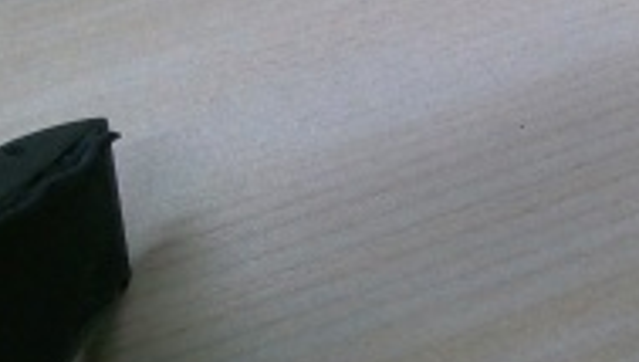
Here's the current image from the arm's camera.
(1) From the camera's point of view, is the surface at [32, 224] or the surface at [326, 93] farther away?
Solution: the surface at [326, 93]
(2) How far is the surface at [289, 285] from where the picture was taken? [centimeters] No need to be exact.
Solution: approx. 10 cm
(3) In this picture, how far from the camera is the surface at [583, 143]? [centimeters] No need to be exact.
Solution: approx. 10 cm
(4) What distance is there between the surface at [289, 285] and the surface at [573, 93]? [centimeters] No need to be exact.
Solution: approx. 5 cm
(5) Is the surface at [633, 194] at less than 20 cm from the camera? True or false?
Solution: true
(6) Depth to the surface at [606, 241], please. [centimeters] No need to be exact.
Solution: approx. 10 cm
(7) What is the distance between the camera and the surface at [573, 93]? [centimeters] No need to be exact.
Solution: approx. 11 cm
